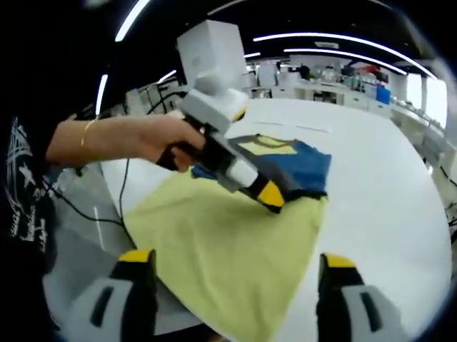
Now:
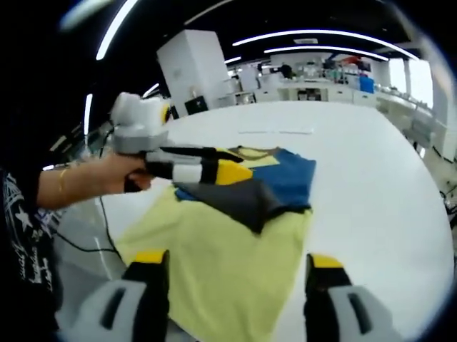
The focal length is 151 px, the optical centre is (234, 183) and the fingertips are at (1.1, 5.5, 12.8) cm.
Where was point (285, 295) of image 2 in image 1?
[299, 277]
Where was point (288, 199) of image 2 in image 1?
[306, 184]
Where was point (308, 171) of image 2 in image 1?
[324, 163]
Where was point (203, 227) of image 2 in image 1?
[218, 204]
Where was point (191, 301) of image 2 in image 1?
[200, 279]
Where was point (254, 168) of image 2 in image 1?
[272, 155]
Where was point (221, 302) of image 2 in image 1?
[231, 282]
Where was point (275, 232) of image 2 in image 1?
[292, 214]
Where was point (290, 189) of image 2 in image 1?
[308, 176]
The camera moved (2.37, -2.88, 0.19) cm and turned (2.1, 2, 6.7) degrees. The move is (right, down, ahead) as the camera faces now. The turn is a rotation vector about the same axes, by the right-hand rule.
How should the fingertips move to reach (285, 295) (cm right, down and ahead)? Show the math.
In image 1: (299, 277)
Lens distortion: too large to triangulate
Estimated depth ≈ 13.7 cm
Right of the camera ≈ 6.1 cm
Down from the camera ≈ 13.6 cm
Offset = (right, down, depth) − fingertips = (6.1, 13.6, 13.7) − (1.1, 5.5, 12.8) = (5.0, 8.1, 0.9) cm
Between the fingers? no
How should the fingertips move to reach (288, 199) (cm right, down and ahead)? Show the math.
In image 1: (306, 184)
Lens distortion: small
Without the rotation = (306, 184) rotated by (-2.1, -2, -6.7) degrees = (300, 181)
Shift in y = 181 − 199 = -18 px
Pixels from centre = 181 − 183 = -2 px
Depth = (focal length × move down − pixels from centre × move ahead) ÷ shift = (151 × (-2.88) − (-2) × 0.19) ÷ (-18) = (-434.88 − (-0.38)) ÷ (-18) = -434.5 ÷ (-18) = 24.1 cm
Right of the camera ≈ 9.1 cm
Down from the camera ≈ 2.7 cm
Offset = (right, down, depth) − fingertips = (9.1, 2.7, 24.1) − (1.1, 5.5, 12.8) = (8.0, -2.8, 11.3) cm
Between the fingers? no
